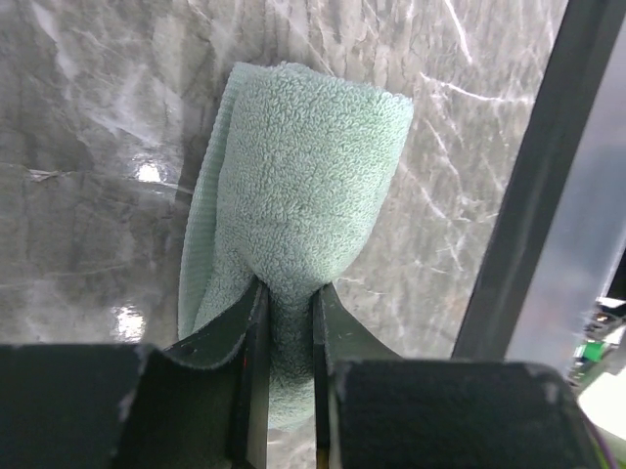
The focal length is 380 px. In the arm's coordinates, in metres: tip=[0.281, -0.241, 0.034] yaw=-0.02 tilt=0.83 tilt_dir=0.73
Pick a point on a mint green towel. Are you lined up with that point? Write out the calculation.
Mint green towel: pixel (303, 153)
Spot straight below the gripper: (257, 258)
Offset right in the picture: about -0.009 m, after correcting for the viewing angle (in raw pixels, the point is right of the landing spot)
Offset up in the picture: about 0.052 m
Picture right, in the arm's axes = (cos(yaw), sin(yaw)) = (cos(-0.02), sin(-0.02)) = (1.000, -0.020)
Picture up, in the arm's axes = (-sin(yaw), cos(yaw)) = (0.020, 1.000)
Move = offset right * picture right + offset up * picture up = -0.009 * (1.000, -0.020) + 0.052 * (0.020, 1.000) = (-0.008, 0.052) m
Goal = tip + move = (0.281, -0.241) + (-0.008, 0.052) = (0.273, -0.189) m
Distance to move = sqrt((-0.008)^2 + 0.052^2) = 0.053 m
Lined up (within 0.02 m)? 0.053 >= 0.02, so no
